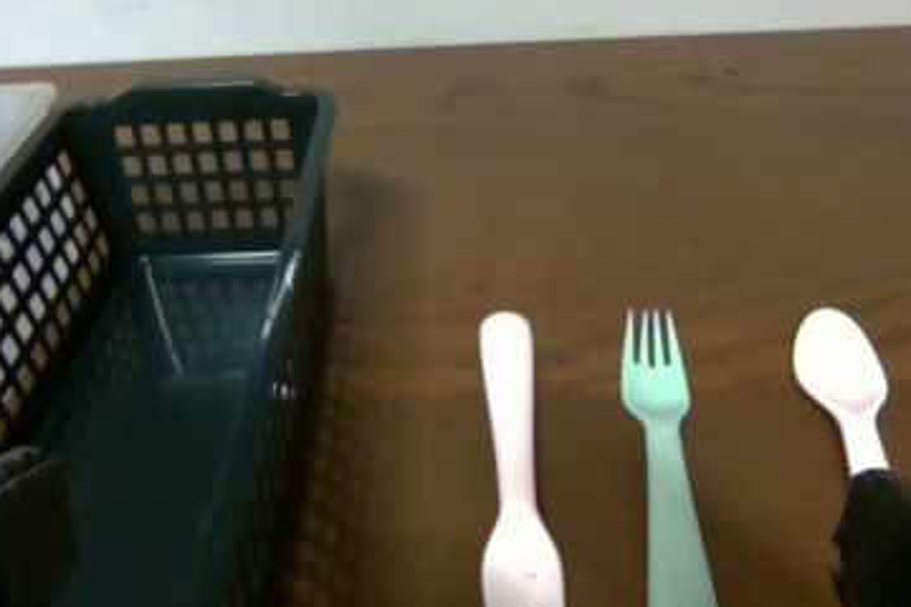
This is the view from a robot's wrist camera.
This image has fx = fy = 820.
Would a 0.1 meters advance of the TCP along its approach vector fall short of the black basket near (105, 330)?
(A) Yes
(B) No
(A) Yes
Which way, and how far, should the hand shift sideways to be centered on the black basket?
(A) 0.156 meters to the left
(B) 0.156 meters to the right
(A) 0.156 meters to the left
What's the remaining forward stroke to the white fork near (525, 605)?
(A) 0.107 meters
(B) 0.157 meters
(A) 0.107 meters
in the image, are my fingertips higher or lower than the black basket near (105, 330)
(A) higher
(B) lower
(B) lower
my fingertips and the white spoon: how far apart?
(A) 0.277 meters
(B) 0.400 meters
(A) 0.277 meters
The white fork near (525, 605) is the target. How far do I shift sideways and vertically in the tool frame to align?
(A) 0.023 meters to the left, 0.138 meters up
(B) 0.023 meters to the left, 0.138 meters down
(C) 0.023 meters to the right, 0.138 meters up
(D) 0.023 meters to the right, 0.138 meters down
(D) 0.023 meters to the right, 0.138 meters down
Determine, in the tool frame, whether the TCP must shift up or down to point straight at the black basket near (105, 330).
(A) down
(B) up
(A) down
